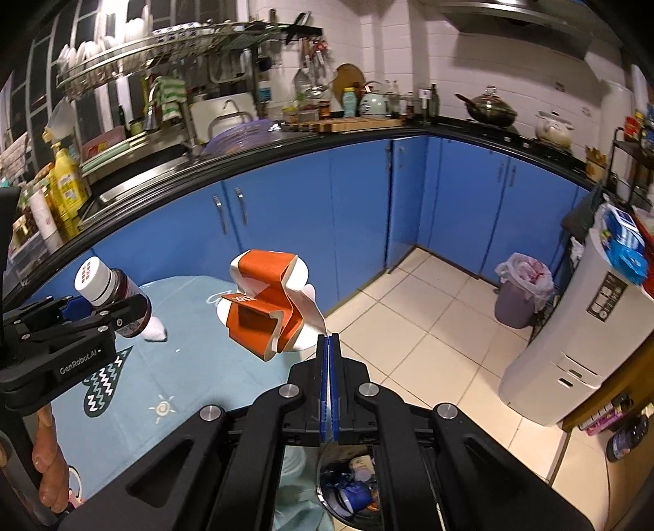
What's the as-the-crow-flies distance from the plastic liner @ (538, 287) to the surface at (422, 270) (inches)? ~27.6 in
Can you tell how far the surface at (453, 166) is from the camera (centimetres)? ~109.0 cm
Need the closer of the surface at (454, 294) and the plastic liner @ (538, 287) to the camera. the plastic liner @ (538, 287)
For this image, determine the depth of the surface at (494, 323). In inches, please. ~41.5 in
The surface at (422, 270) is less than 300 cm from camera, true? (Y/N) Y
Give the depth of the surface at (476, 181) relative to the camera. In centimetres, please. ~103.2 cm
